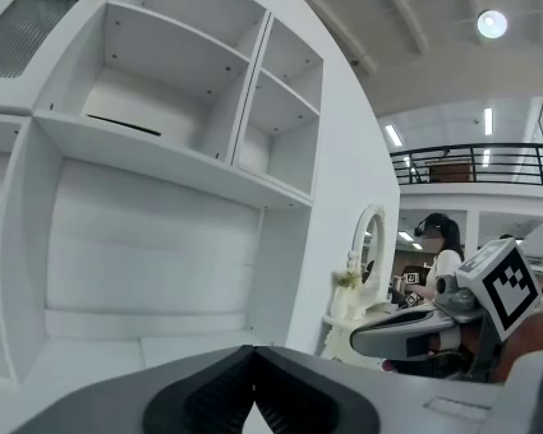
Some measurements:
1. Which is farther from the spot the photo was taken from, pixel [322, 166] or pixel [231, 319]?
pixel [322, 166]
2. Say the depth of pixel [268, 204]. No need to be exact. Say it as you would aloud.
sixty-nine centimetres
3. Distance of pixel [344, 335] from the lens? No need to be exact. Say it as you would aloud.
ninety-eight centimetres
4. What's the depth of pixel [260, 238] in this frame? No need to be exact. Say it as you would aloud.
seventy-six centimetres
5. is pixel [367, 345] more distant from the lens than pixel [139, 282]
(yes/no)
no
